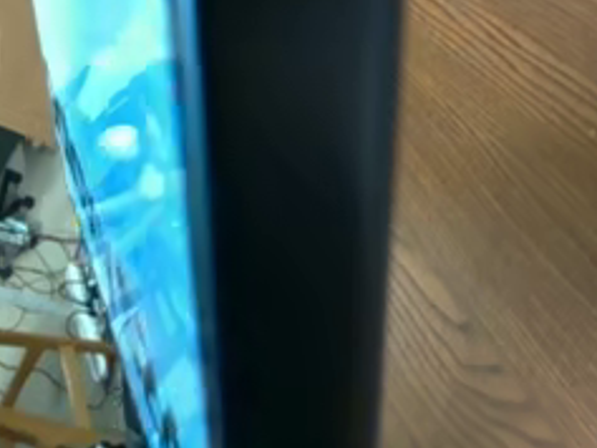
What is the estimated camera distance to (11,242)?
342.9cm

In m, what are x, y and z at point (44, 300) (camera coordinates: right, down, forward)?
(-0.972, 0.295, 3.028)

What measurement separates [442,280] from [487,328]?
53 mm

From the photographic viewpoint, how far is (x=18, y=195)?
3.844m

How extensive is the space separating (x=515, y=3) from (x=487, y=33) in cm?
2.8

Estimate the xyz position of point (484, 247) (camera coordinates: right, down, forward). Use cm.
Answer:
(11.9, 1.5, 55.9)

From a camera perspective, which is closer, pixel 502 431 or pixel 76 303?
pixel 502 431

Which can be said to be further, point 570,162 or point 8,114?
point 8,114

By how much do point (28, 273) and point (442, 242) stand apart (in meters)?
3.031

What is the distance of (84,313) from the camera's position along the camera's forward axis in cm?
285.5

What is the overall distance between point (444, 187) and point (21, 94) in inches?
18.85

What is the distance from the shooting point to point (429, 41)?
2.174 feet

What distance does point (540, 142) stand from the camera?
552 mm

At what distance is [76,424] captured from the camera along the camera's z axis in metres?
2.195

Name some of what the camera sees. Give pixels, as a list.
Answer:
- phone (288, 119)

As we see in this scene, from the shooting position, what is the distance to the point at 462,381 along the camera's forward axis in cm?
54.1

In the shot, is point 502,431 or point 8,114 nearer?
point 502,431

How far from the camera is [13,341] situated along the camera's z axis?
2.413 m
